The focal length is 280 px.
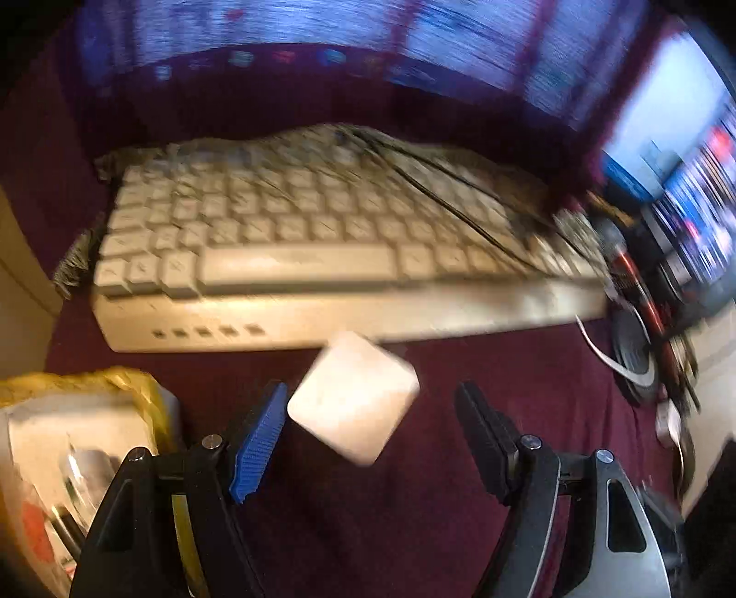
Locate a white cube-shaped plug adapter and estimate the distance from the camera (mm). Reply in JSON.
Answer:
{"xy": [353, 398], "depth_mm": 114}

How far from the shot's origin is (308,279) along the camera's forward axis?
136 millimetres

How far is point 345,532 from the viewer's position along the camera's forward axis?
0.10 metres

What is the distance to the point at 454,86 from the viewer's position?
137 mm

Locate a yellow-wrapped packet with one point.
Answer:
(68, 414)

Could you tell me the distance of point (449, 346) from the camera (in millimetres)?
159

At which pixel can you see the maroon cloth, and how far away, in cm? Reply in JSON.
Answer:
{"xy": [414, 506], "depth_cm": 11.3}

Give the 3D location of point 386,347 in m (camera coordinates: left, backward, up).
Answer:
(-0.009, -0.148, -0.019)

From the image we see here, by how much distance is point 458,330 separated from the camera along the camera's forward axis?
16.3cm

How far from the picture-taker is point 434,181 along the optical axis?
0.562 ft

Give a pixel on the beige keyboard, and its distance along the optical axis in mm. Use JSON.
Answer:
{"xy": [294, 267], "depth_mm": 135}

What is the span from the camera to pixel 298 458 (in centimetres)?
11.5

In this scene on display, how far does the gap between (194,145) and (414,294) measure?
170 mm

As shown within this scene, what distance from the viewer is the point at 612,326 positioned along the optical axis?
0.665 feet

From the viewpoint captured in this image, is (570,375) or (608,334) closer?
(570,375)

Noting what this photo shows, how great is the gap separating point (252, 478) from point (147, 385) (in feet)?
0.20

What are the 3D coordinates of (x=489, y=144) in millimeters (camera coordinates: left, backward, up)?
(-96, -182, 133)

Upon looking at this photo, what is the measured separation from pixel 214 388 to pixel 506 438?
12.6 cm

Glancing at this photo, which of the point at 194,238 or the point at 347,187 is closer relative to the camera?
the point at 194,238

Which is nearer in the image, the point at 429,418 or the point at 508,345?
the point at 429,418
